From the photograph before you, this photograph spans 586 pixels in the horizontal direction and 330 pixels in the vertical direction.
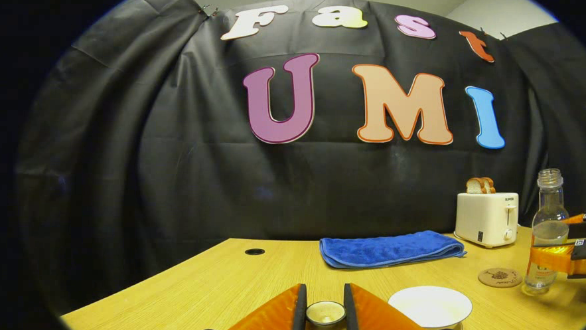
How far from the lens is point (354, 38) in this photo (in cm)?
67.2

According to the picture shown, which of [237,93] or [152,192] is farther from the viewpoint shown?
[237,93]

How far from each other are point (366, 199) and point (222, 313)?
51.7cm

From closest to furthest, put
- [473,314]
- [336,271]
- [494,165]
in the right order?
[473,314] < [336,271] < [494,165]

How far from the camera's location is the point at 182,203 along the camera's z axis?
1.886 ft

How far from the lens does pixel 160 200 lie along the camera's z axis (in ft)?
1.740

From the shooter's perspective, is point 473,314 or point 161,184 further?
point 161,184

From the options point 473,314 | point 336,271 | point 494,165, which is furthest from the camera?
point 494,165

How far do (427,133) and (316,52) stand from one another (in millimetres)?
499

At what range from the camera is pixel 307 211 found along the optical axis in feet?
2.063

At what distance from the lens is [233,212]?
0.648 meters

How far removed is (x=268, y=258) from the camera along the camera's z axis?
0.448m

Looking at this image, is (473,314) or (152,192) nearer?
(473,314)

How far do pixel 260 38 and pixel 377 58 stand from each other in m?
0.460

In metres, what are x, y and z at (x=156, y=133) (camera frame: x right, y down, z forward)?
(-0.402, -0.120, 0.529)

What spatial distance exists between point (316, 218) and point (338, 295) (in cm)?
36.9

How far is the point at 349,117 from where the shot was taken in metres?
0.620

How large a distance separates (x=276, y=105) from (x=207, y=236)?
505mm

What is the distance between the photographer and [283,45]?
2.281ft

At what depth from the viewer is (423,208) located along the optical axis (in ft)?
1.808

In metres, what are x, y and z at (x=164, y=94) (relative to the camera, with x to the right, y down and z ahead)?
(-0.403, -0.258, 0.539)

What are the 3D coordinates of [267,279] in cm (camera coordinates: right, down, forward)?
(-5.2, 22.4, 32.0)

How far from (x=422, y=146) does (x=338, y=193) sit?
0.319 meters
